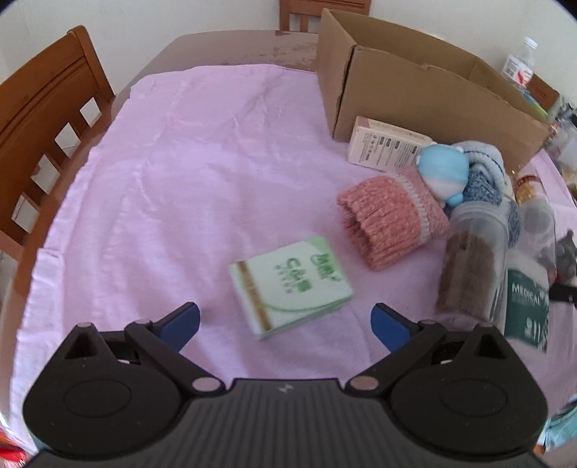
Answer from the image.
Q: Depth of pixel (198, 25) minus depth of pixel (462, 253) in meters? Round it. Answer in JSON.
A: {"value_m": 0.68}
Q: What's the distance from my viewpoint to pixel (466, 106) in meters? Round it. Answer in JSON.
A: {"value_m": 0.20}
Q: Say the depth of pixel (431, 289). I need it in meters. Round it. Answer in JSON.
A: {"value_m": 0.18}
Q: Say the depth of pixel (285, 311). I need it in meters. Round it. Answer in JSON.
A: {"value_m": 0.14}
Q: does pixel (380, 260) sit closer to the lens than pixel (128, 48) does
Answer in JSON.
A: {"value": true}
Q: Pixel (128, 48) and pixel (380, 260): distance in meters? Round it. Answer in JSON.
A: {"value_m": 1.40}
